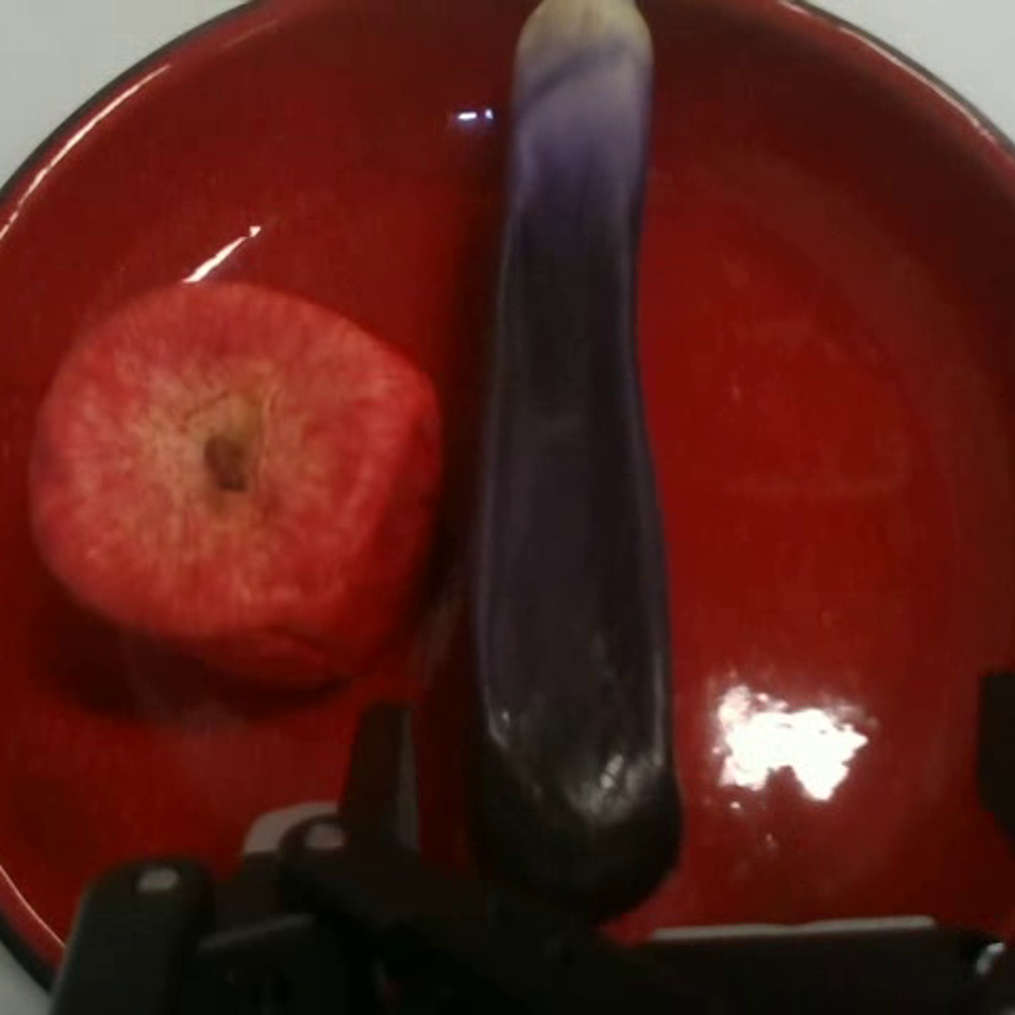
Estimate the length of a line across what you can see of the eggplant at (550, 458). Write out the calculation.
Actual size ~ 3.1 cm
Endpoints: (483, 458), (650, 458)
Size in pixels = 650 - 483 = 167 px
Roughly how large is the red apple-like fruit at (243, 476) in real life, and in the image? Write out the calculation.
Actual size ~ 7.3 cm
Endpoints: (53, 383), (421, 564)
Size in pixels = sqrt((421 - 53)**2 + (564 - 383)**2) = 410 px
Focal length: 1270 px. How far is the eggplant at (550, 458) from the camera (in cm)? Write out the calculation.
Distance = focal length * actual size / size in pixels = 1270 * 3.1 / 167 = 23.6 cm
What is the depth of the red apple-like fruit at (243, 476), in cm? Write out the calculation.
Distance = focal length * actual size / size in pixels = 1270 * 7.3 / 410 = 22.6 cm
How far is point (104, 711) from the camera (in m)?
0.257
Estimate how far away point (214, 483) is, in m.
0.217
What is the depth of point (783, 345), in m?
0.288
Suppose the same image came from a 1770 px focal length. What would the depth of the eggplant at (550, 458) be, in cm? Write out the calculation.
Distance = focal length * actual size / size in pixels = 1770 * 3.1 / 167 = 32.9 cm
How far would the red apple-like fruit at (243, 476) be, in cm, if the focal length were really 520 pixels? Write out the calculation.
Distance = focal length * actual size / size in pixels = 520 * 7.3 / 410 = 9.3 cm
